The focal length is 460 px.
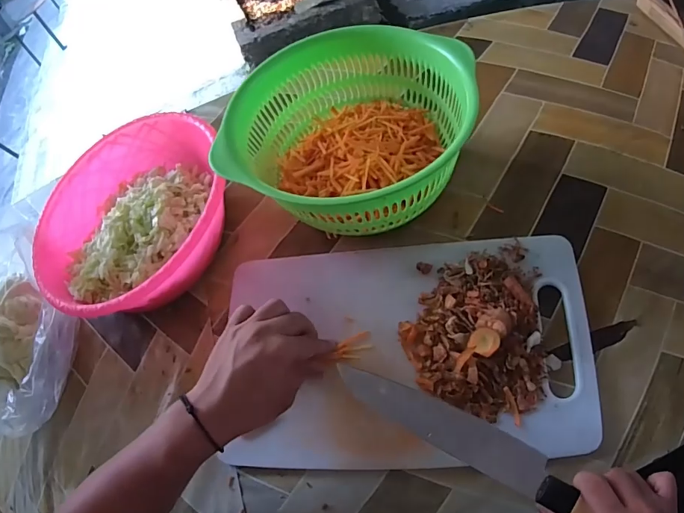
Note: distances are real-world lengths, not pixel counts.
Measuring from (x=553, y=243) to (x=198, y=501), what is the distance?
0.40 meters

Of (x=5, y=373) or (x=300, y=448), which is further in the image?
(x=5, y=373)

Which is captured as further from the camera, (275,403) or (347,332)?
(347,332)

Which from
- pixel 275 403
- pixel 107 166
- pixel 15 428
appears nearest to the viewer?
pixel 275 403

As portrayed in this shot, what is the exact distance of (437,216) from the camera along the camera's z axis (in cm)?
45.3

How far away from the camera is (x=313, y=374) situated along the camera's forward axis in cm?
37.9

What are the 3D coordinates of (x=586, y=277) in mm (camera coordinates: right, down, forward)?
(227, 16, 384)

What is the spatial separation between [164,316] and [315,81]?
0.30m

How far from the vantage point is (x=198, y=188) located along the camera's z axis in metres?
0.49

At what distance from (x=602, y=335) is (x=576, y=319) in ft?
0.10

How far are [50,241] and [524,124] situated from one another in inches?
22.30

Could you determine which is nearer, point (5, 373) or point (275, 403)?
point (275, 403)

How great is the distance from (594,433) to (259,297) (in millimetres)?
330

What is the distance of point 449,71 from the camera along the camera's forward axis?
0.39 m

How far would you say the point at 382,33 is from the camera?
415 millimetres

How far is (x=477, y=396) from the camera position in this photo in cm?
34.7

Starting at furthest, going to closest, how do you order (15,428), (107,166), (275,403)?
(107,166), (15,428), (275,403)

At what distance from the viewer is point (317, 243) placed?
46.7 cm

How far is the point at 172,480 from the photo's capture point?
299mm

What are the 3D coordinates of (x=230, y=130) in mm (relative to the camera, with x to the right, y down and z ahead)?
(-100, -115, 397)

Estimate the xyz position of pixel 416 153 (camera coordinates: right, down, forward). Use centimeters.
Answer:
(7.4, -10.3, 44.5)

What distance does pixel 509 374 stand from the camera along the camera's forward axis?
0.35m

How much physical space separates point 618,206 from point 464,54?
8.70 inches
